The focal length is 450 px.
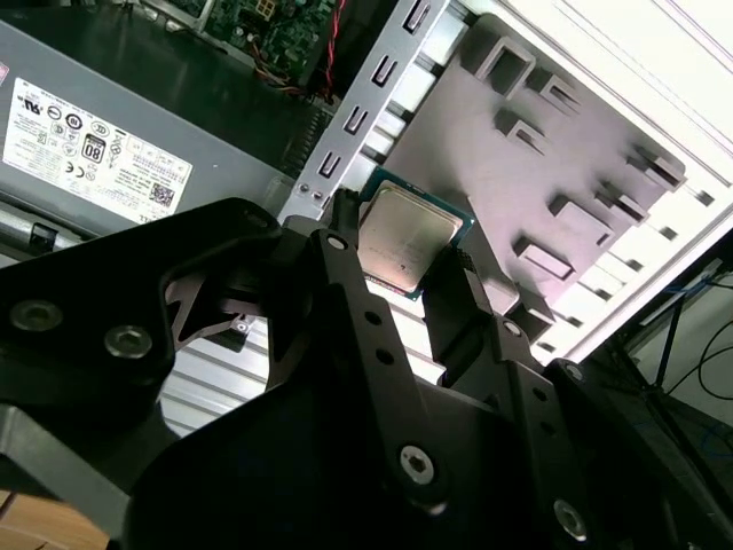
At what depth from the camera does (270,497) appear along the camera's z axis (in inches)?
2.30

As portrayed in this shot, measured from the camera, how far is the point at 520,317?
43.8 cm

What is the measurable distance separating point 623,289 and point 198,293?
1.476ft

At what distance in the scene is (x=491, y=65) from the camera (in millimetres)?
317

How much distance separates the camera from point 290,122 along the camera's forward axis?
0.28 m

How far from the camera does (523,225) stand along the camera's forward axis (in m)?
0.40

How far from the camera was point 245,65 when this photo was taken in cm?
32.2

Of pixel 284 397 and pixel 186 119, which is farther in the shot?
pixel 186 119

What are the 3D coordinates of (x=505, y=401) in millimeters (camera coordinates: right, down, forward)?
(29, 26, 92)

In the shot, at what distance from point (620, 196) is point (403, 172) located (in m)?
0.17

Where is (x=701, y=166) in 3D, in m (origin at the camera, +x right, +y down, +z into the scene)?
(0.283, -0.089, 0.377)

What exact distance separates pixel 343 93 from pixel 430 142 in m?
0.18

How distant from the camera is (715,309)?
1.33 metres

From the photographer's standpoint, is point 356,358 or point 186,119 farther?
point 186,119

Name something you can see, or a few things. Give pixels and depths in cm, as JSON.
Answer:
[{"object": "cpu", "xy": [407, 235], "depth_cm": 14.6}]

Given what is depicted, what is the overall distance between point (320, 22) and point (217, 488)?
31.6 cm

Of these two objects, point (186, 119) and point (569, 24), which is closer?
point (186, 119)

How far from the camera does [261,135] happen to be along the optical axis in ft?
0.79
